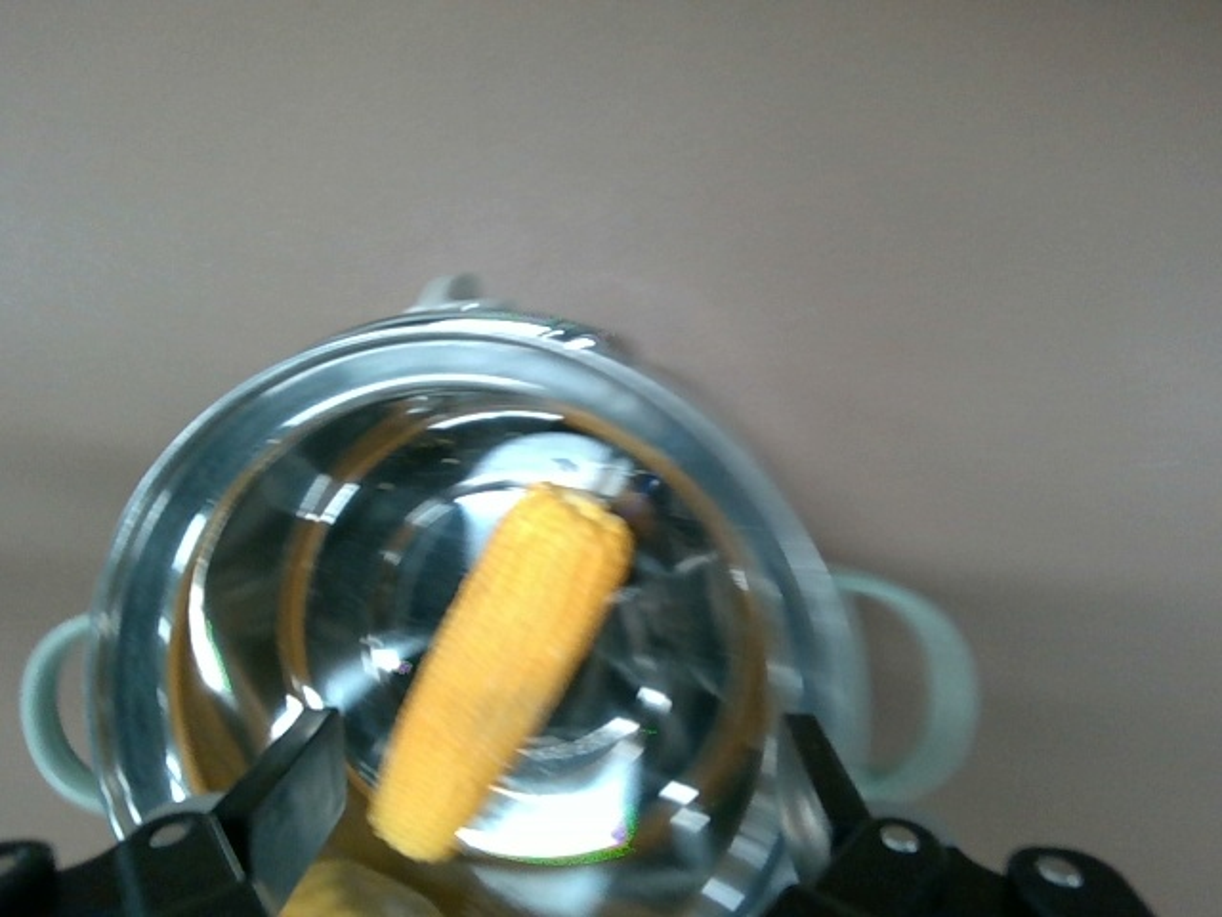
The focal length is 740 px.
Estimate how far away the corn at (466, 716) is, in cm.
26.5
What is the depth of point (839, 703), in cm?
22.5
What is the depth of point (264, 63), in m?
0.355
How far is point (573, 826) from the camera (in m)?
0.281
